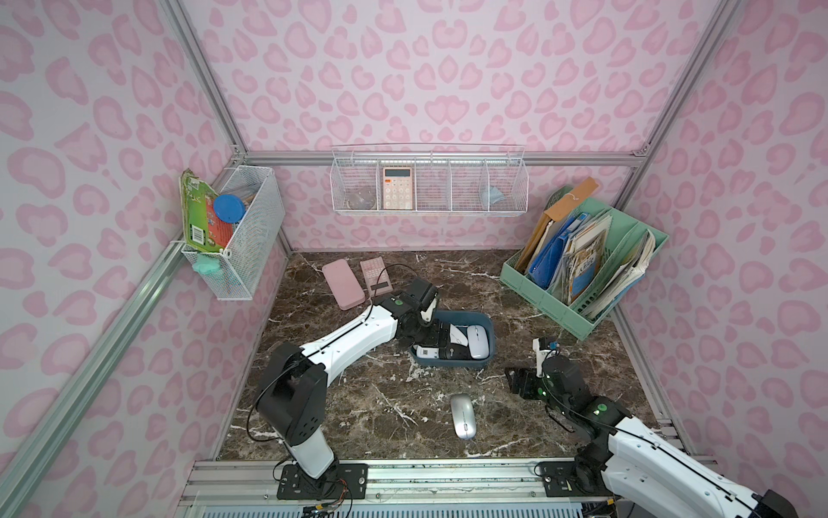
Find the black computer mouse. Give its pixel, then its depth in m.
(455, 352), 0.904 m
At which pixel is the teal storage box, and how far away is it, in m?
(460, 318), 1.004 m
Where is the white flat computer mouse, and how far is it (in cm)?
(456, 336), 95.7 cm
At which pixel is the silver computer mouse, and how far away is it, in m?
(462, 409), 0.866 m
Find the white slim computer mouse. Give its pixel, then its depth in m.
(478, 345), 0.952 m
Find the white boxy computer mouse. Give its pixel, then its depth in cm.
(422, 352), 90.6 cm
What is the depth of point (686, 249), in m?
0.860
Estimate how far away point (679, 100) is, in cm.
83.0
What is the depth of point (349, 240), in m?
1.241
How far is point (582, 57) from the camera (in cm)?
79.4
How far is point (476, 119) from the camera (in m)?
0.903
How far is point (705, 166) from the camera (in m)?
0.800
